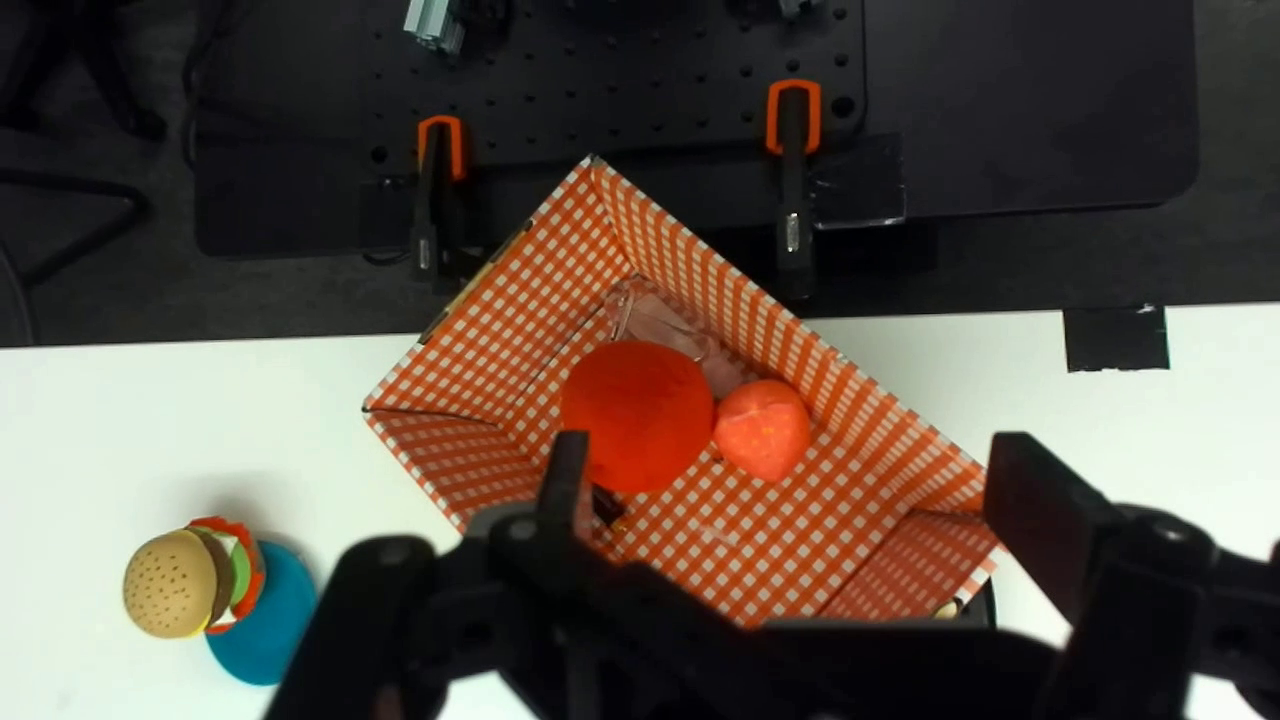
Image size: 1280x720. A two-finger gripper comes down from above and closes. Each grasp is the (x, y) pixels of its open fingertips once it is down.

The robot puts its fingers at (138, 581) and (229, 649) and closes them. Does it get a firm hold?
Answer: Yes

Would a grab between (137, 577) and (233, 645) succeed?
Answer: Yes

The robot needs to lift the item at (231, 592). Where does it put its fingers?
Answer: [[173, 526], [210, 639]]

